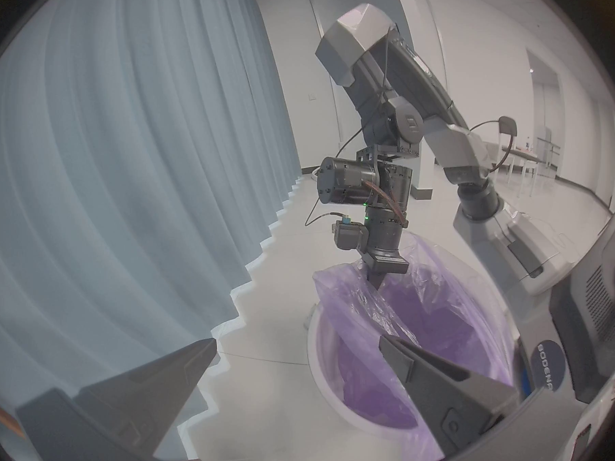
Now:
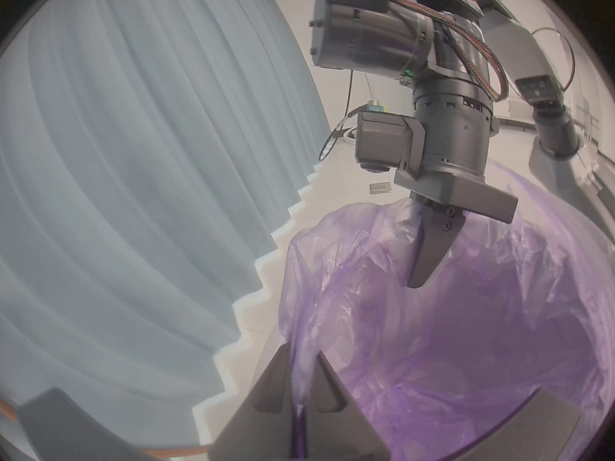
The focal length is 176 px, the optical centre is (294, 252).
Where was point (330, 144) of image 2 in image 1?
[299, 180]
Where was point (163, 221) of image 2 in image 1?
[157, 256]
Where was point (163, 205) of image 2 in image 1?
[158, 242]
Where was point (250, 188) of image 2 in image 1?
[228, 226]
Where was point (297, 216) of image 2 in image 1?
[268, 249]
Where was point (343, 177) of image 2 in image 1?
[309, 215]
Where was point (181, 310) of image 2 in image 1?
[173, 335]
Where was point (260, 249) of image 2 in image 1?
[236, 280]
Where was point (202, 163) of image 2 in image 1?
[190, 204]
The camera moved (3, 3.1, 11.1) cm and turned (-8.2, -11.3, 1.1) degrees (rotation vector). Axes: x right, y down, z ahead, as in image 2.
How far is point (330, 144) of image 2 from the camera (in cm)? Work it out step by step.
Match in image 1: (299, 180)
Lens distortion: too large to triangulate
Depth by eye ~ 169.7 cm
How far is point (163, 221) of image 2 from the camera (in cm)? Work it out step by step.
Match in image 1: (157, 256)
Lens distortion: too large to triangulate
Depth by eye ~ 38.0 cm
